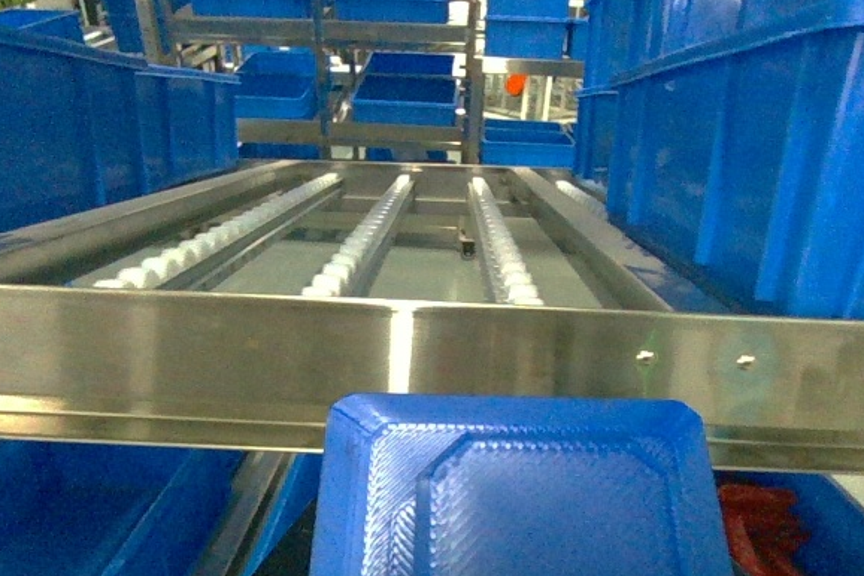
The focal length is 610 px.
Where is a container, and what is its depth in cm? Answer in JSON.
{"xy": [451, 487], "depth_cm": 6.4}
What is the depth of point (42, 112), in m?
0.574
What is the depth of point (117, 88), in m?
0.696
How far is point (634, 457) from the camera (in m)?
0.065
